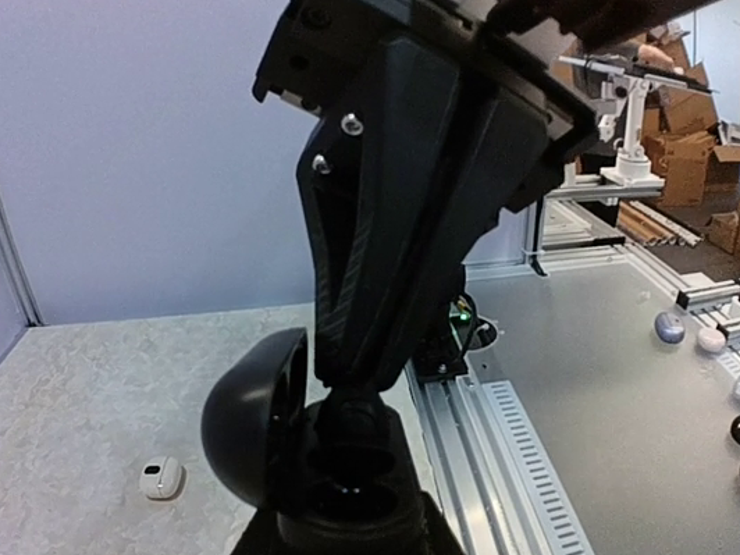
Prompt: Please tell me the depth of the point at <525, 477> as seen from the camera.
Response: about 45.1cm

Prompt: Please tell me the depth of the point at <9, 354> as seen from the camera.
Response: about 69.4cm

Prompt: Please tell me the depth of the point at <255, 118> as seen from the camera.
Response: about 72.3cm

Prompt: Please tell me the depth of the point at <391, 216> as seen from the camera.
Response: about 9.6cm

